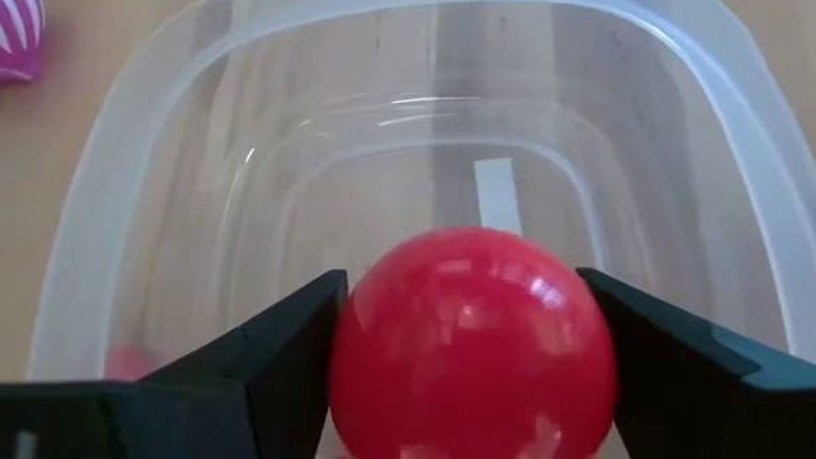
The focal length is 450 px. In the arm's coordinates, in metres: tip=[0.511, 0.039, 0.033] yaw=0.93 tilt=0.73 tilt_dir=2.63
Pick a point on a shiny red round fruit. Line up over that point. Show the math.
Shiny red round fruit: pixel (473, 340)
Spot straight below the gripper: (464, 288)
Offset right in the image ≈ 0.003 m
Offset up in the image ≈ -0.015 m
Image right, in the arm's axes = (cos(yaw), sin(yaw)) = (cos(0.93), sin(0.93)) = (0.598, 0.802)
Image up, in the arm's axes = (-sin(yaw), cos(yaw)) = (-0.802, 0.598)
Move = offset right × image right + offset up × image up = 0.003 × (0.598, 0.802) + (-0.015) × (-0.802, 0.598) = (0.014, -0.007) m
New position = tip + move = (0.511, 0.039) + (0.014, -0.007) = (0.525, 0.032) m
Length of the move = √(0.014² + (-0.007)²) = 0.016 m
Lined up before moving (within 0.02 m)? 0.016 < 0.02, so yes
